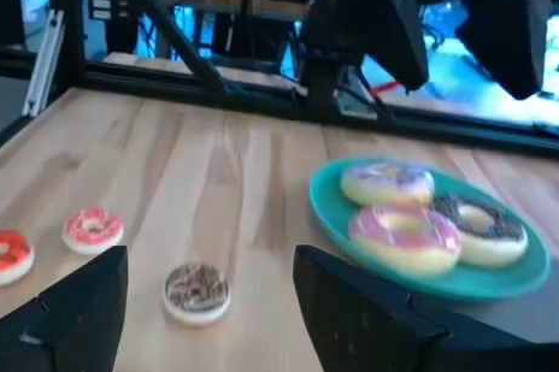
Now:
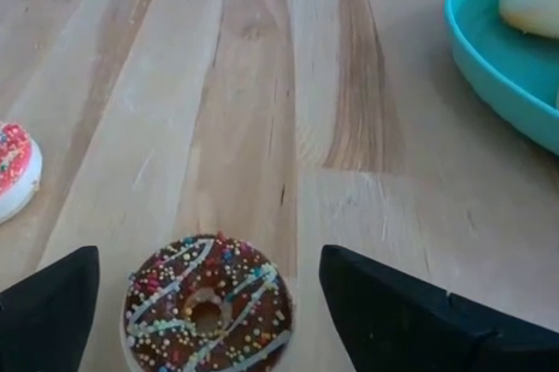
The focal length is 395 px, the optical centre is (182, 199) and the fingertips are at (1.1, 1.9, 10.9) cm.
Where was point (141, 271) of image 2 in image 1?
[172, 273]
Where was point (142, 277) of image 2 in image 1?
[172, 274]
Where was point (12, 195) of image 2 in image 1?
[111, 242]
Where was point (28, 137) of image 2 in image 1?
[119, 218]
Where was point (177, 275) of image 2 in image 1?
[186, 275]
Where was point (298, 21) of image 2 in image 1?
[247, 179]
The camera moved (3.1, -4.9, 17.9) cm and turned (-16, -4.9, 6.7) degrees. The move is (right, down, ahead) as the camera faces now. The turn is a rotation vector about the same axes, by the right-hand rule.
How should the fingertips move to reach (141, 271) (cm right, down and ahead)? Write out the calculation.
Same point in image 1: (172, 273)
Lens distortion: small
Without the rotation = (172, 273) rotated by (16, 4.9, -6.7) degrees = (208, 161)
Parallax in y = 161 - 271 = -110 px
Pixels from centre = 161 - 199 = -38 px
Depth = (focal length * move down - pixels from centre * move ahead) / parallax = (395 * (-4.9) - (-38) * 17.9) / (-110) = (-1935.5 - (-680.2)) / (-110) = -1255.3 / (-110) = 11.4 cm
Right of the camera = (x - centre x) * depth / focal length = (141 - 182) * 11.4 / 395 = -1.2 cm
Down from the camera = (y - centre y) * depth / focal length = (271 - 199) * 11.4 / 395 = 2.1 cm
From the fingertips = (right, down, depth) - fingertips = (-1.2, 2.1, 11.4) - (1.1, 1.9, 10.9) = (-2.3, 0.2, 0.5) cm
Between the fingers? maybe
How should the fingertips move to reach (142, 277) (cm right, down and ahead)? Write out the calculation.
Same point in image 1: (172, 274)
Lens distortion: small
Without the rotation = (172, 274) rotated by (16, 4.9, -6.7) degrees = (208, 162)
Parallax in y = 162 - 277 = -115 px
Pixels from centre = 162 - 199 = -37 px
Depth = (focal length * move down - pixels from centre * move ahead) / parallax = (395 * (-4.9) - (-37) * 17.9) / (-115) = (-1935.5 - (-662.3)) / (-115) = -1273.2 / (-115) = 11.1 cm
Right of the camera = (x - centre x) * depth / focal length = (142 - 182) * 11.1 / 395 = -1.1 cm
Down from the camera = (y - centre y) * depth / focal length = (277 - 199) * 11.1 / 395 = 2.2 cm
From the fingertips = (right, down, depth) - fingertips = (-1.1, 2.2, 11.1) - (1.1, 1.9, 10.9) = (-2.2, 0.3, 0.2) cm
Between the fingers? maybe
